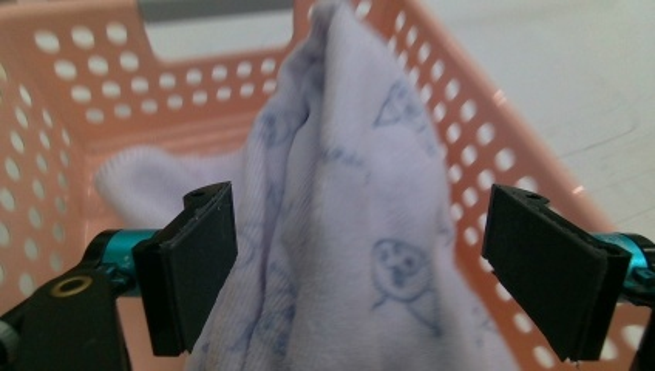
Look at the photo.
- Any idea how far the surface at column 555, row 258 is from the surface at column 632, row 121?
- About 29.8 centimetres
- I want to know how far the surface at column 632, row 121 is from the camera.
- About 27.7 centimetres
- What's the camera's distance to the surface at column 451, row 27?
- About 33.0 centimetres
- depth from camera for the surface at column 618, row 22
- About 36.6 centimetres
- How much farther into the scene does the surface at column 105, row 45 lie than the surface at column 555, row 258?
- About 10.8 centimetres
